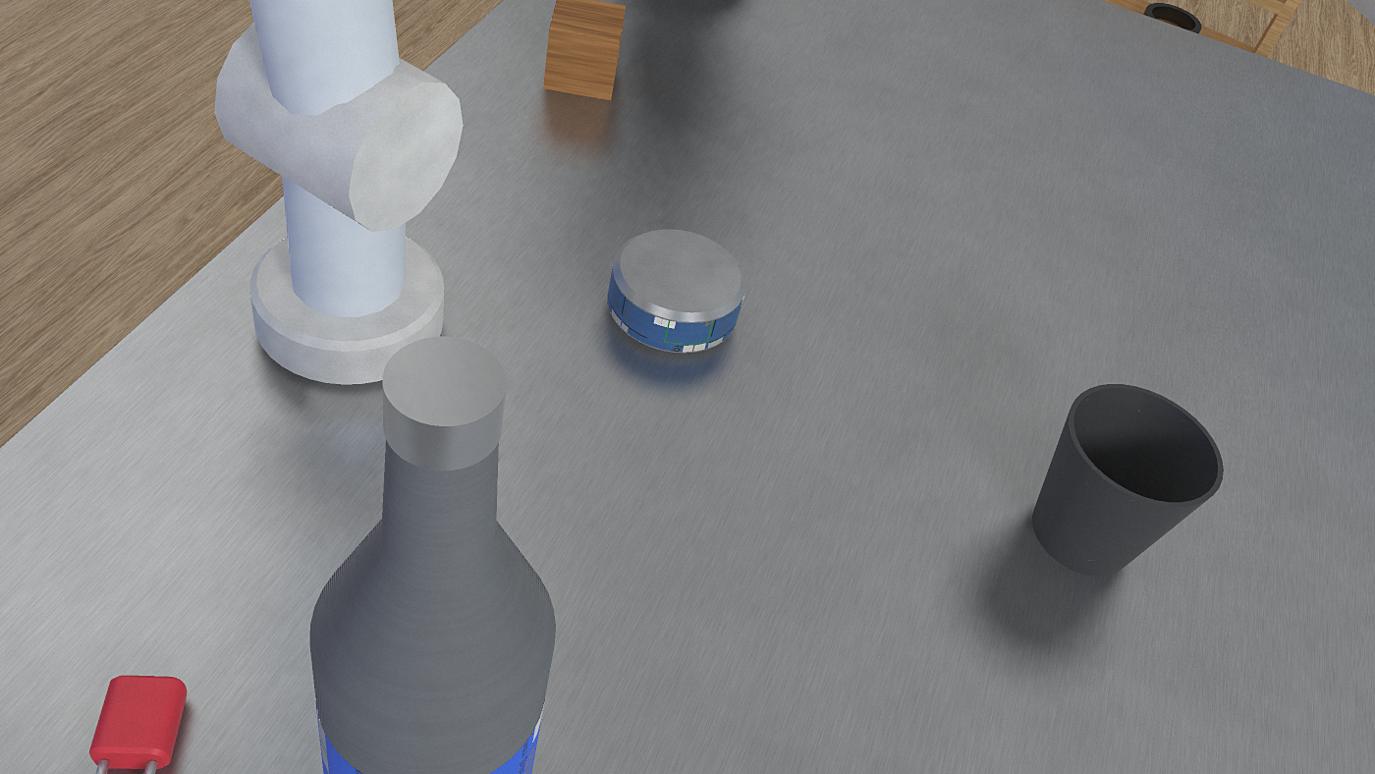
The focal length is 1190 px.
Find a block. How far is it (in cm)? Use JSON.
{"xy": [583, 47], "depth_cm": 88.1}
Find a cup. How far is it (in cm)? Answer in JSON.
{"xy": [1137, 461], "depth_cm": 68.7}
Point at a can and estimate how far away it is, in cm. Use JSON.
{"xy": [676, 291], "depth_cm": 72.6}
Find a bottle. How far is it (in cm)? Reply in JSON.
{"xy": [434, 591], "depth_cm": 32.9}
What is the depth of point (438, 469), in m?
0.293
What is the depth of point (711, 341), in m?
0.737
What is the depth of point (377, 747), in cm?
35.7
